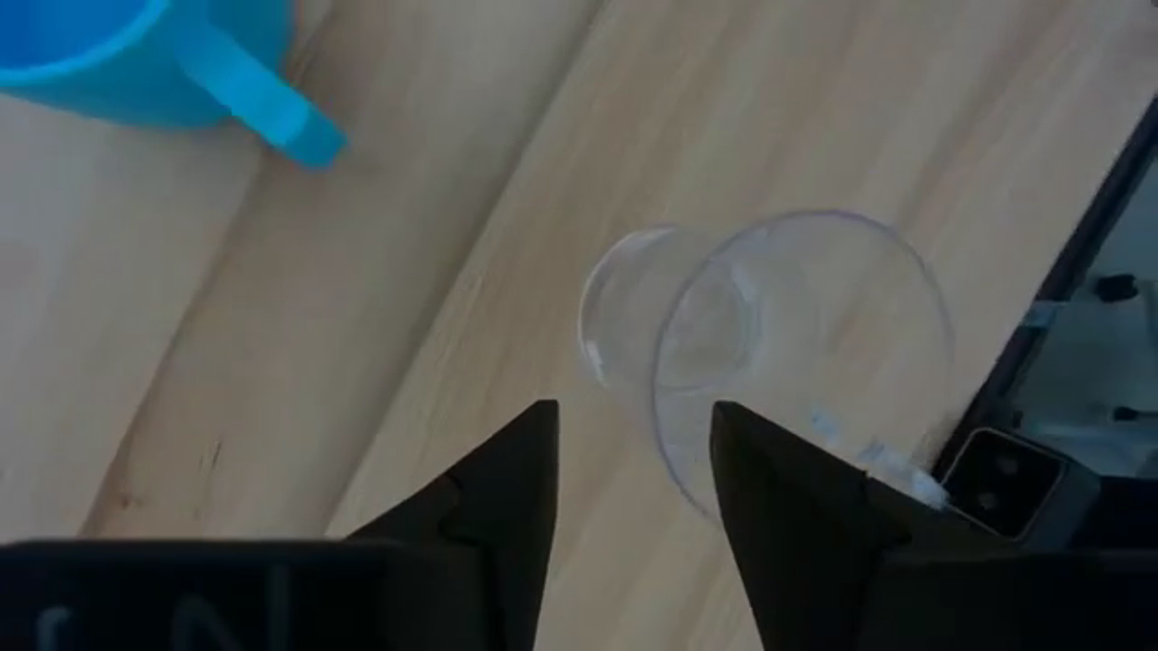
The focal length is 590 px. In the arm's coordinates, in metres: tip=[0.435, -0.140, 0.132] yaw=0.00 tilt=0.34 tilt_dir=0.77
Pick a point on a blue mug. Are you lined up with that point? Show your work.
Blue mug: at (163, 64)
Going straight down, the gripper lands at: (546, 355)
Error right in the picture ≈ -0.093 m
Error up in the picture ≈ 0.075 m
Picture right, in the arm's axes = (cos(yaw), sin(yaw)) = (cos(0.00), sin(0.00)) = (1.000, 0.000)
Picture up, in the arm's axes = (-sin(yaw), cos(yaw)) = (0.000, 1.000)
Move = error right × picture right + error up × picture up = -0.093 × (1.000, 0.000) + 0.075 × (0.000, 1.000) = (-0.093, 0.075) m
Target = tip + move = (0.435, -0.140) + (-0.093, 0.075) = (0.342, -0.065) m
Distance to move = √((-0.093)² + 0.075²) = 0.119 m
Lined up (within 0.02 m)? 0.119 ≥ 0.02, so no
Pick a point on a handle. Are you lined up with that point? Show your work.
Handle: at (250, 91)
Going straight down, the gripper lands at: (546, 355)
Error right in the picture ≈ -0.077 m
Error up in the picture ≈ 0.072 m
Picture right, in the arm's axes = (cos(yaw), sin(yaw)) = (cos(0.00), sin(0.00)) = (1.000, 0.000)
Picture up, in the arm's axes = (-sin(yaw), cos(yaw)) = (0.000, 1.000)
Move = error right × picture right + error up × picture up = -0.077 × (1.000, 0.000) + 0.072 × (0.000, 1.000) = (-0.077, 0.072) m
Target = tip + move = (0.435, -0.140) + (-0.077, 0.072) = (0.358, -0.068) m
Distance to move = √((-0.077)² + 0.072²) = 0.105 m
Lined up (within 0.02 m)? 0.105 ≥ 0.02, so no
